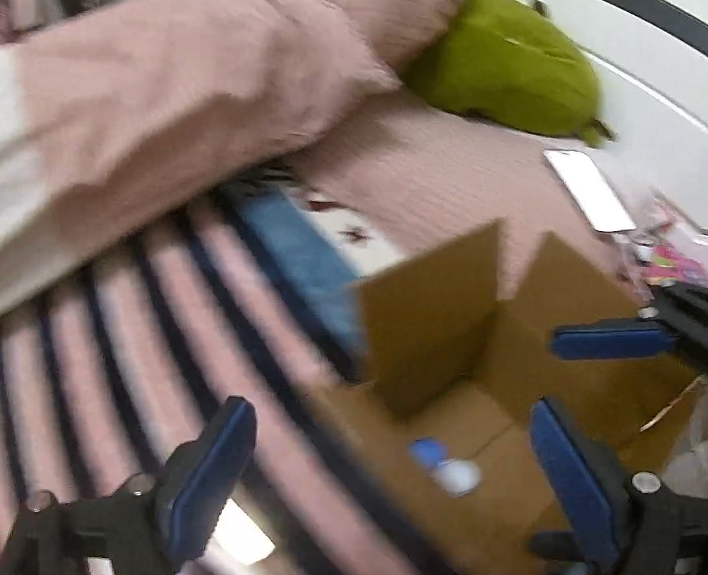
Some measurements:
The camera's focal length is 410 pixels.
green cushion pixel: (506, 63)
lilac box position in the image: No lilac box in view.
